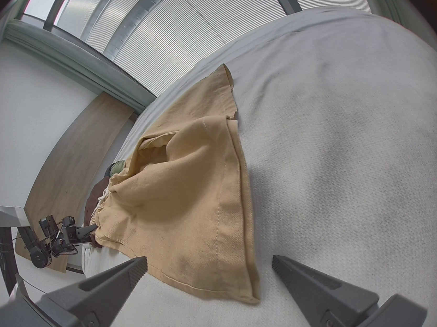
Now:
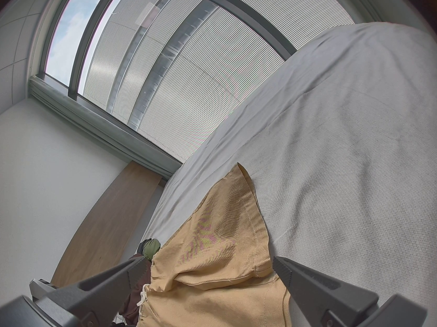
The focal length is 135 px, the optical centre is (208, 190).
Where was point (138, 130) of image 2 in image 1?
[114, 61]
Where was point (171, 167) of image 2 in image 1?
[145, 100]
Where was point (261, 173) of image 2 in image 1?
[238, 77]
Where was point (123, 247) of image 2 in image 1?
[90, 180]
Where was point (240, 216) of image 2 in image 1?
[213, 102]
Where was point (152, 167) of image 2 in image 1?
[124, 99]
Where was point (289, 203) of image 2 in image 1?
[258, 85]
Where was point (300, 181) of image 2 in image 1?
[270, 73]
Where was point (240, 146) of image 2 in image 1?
hidden
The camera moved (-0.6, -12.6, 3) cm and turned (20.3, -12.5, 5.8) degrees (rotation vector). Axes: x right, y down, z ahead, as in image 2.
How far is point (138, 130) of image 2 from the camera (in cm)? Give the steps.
Match in image 1: (114, 61)
Lens distortion: too large to triangulate
Depth: about 121.5 cm
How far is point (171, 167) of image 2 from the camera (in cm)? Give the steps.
Match in image 1: (145, 100)
Lens distortion: too large to triangulate
Depth: about 138.2 cm
